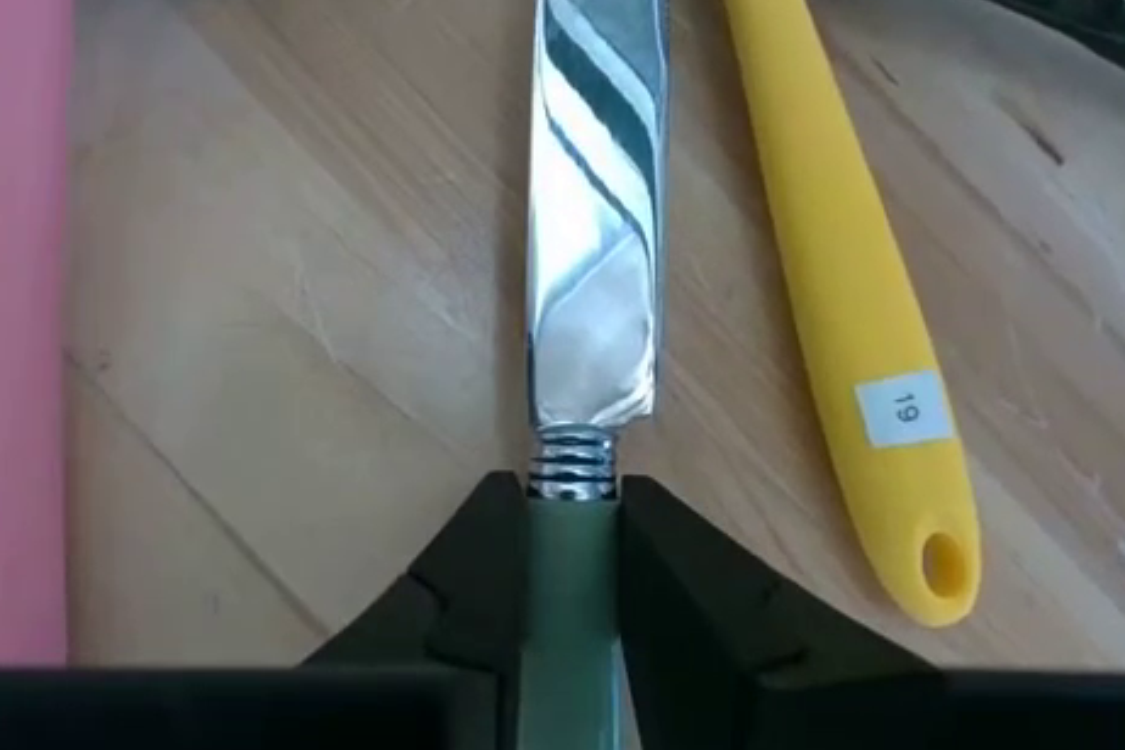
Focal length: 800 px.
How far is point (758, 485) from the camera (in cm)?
11.8
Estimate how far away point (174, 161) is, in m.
0.111
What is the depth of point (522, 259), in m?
0.117
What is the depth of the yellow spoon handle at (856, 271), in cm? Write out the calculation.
Real size ≈ 1.7 cm
Edges: (785, 292), (902, 258)
Size in the image = √((902 − 785)² + (292 − 258)²) = 122 px
Distance = focal length × real size ÷ size in the image = 800 × 1.7 ÷ 122 = 11.1 cm
